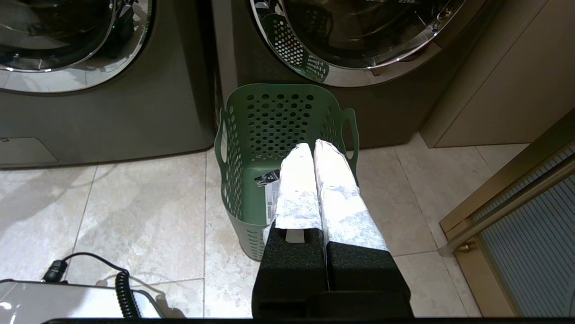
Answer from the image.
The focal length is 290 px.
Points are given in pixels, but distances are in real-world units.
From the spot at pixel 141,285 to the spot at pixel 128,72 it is 53 cm.
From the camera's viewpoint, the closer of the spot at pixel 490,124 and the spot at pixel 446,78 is the spot at pixel 446,78.
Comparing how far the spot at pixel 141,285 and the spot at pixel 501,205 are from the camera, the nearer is the spot at pixel 501,205.
